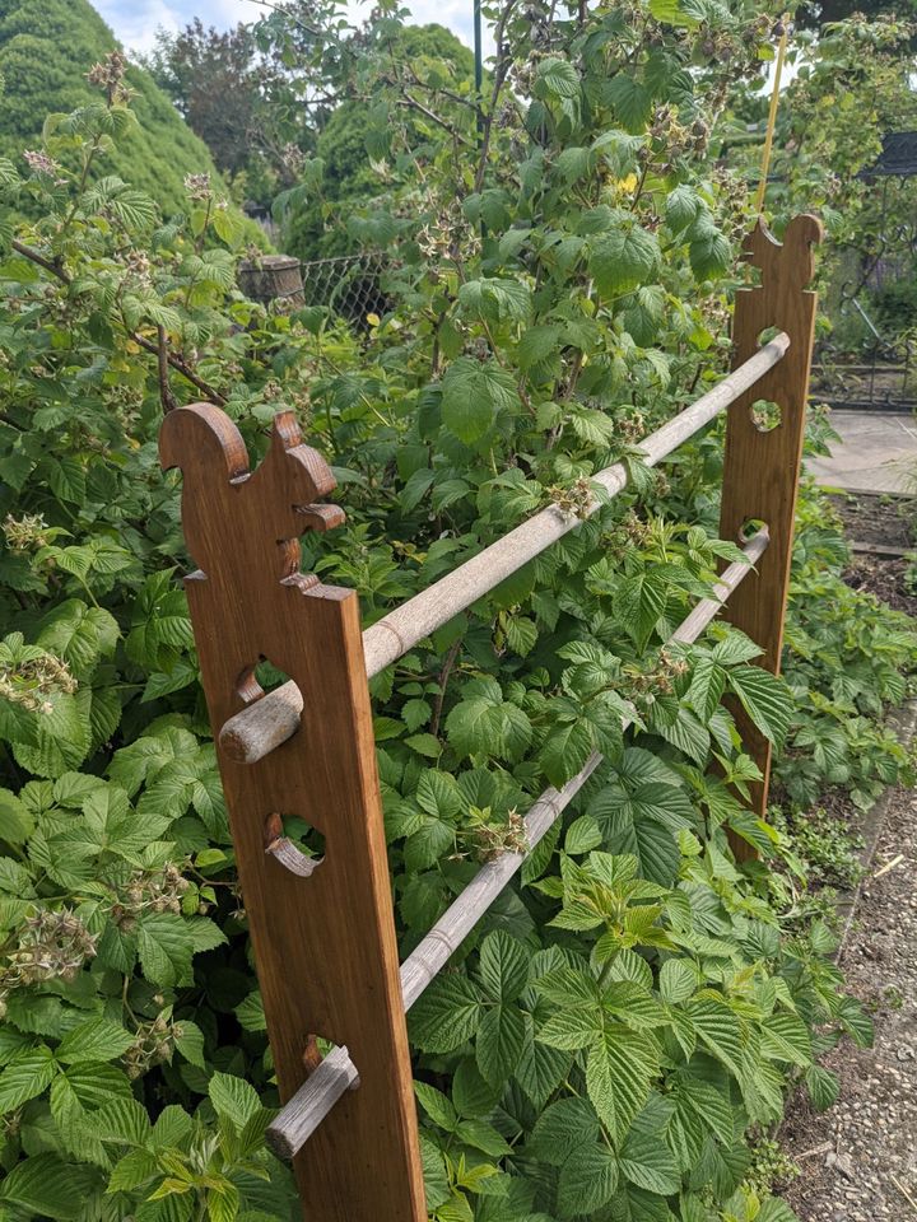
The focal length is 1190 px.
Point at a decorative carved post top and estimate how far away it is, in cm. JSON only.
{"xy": [245, 497], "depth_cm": 80.0}
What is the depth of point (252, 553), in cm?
81.6
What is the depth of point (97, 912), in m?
1.084
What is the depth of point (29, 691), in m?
1.060
